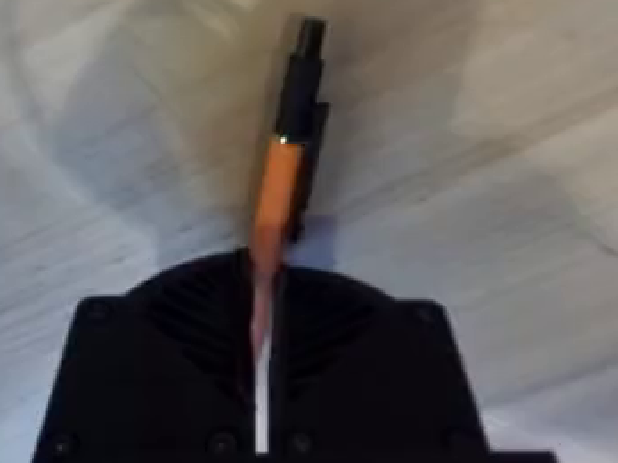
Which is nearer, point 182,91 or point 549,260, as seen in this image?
point 182,91

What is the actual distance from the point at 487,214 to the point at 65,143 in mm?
131

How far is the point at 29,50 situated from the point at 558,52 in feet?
0.486

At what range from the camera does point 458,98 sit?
0.622ft

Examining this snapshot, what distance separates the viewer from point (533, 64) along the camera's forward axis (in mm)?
186

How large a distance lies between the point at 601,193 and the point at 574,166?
0.013m

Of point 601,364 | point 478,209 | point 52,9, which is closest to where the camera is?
point 52,9

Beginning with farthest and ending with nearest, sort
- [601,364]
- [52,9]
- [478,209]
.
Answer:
1. [601,364]
2. [478,209]
3. [52,9]

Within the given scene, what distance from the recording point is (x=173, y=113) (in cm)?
18.9

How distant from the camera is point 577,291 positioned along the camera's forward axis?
0.221m

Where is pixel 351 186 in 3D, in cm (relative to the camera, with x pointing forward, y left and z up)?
(20.1, -1.3, 1.4)

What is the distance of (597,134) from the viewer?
196mm

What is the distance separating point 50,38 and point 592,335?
0.197 meters

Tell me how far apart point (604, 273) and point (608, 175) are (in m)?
0.034

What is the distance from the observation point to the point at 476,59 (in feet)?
0.605

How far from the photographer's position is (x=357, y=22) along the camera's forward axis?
17.9 centimetres

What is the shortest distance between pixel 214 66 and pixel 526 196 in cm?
10.2

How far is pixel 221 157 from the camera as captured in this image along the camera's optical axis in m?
0.196

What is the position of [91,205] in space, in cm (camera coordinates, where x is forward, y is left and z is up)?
(20.2, 6.9, 0.8)

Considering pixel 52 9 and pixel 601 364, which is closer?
pixel 52 9

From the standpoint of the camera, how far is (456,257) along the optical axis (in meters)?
0.214

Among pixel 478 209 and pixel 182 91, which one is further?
pixel 478 209

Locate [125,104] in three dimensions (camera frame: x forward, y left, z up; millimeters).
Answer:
(187, 54, 38)
